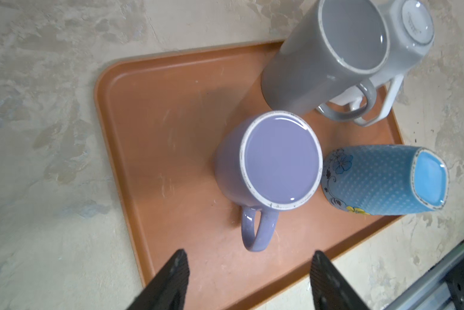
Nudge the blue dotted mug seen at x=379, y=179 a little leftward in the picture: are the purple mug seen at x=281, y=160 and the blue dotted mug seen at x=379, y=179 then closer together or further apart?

closer together

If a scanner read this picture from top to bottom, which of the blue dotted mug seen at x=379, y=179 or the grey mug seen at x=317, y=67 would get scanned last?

the blue dotted mug

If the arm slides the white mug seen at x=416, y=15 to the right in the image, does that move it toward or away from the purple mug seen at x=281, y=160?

away from

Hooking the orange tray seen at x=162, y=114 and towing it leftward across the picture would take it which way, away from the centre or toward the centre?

away from the centre

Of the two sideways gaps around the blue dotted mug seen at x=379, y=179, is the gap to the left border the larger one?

yes

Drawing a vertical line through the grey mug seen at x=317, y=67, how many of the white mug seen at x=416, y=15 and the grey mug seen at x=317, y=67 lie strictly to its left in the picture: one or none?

none

